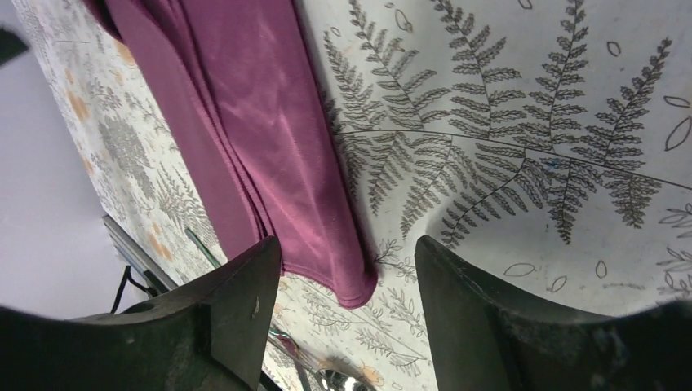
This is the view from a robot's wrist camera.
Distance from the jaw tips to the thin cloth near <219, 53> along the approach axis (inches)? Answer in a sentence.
The gripper's remaining advance to be level with the thin cloth near <219, 53> is 4.0in.
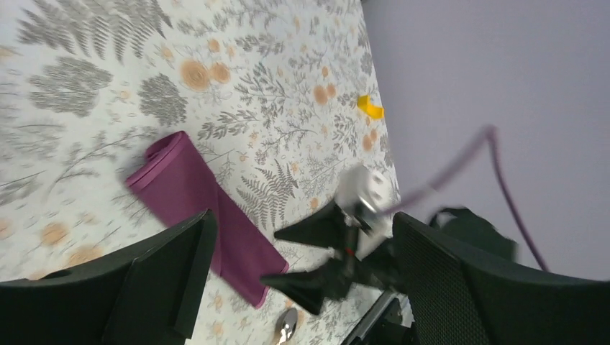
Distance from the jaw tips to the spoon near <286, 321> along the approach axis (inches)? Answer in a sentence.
The gripper's remaining advance to be level with the spoon near <286, 321> is 2.2in.
